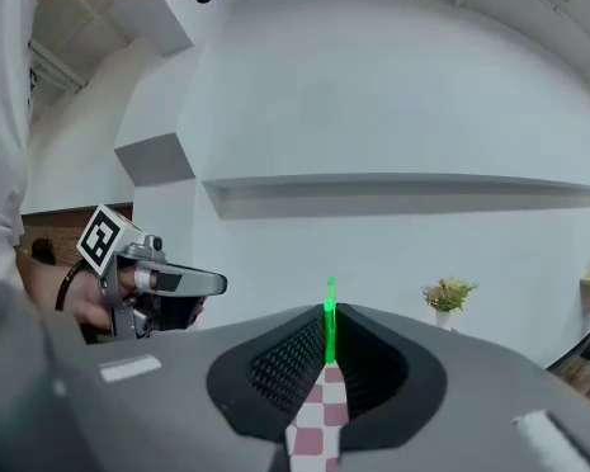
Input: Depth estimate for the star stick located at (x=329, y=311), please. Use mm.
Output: 108
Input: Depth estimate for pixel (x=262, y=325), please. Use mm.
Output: 97
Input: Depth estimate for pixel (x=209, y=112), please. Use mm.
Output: 777
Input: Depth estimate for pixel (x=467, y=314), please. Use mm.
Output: 699
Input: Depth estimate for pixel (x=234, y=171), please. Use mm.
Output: 761
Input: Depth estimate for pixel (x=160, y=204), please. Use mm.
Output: 798
